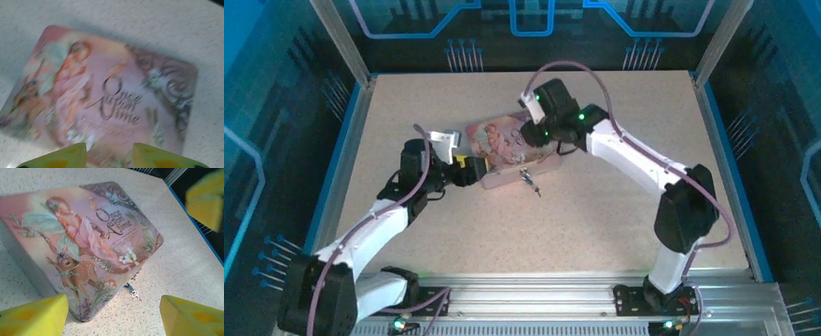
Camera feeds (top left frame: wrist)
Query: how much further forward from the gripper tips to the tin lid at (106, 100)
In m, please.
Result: Approximately 0.112 meters
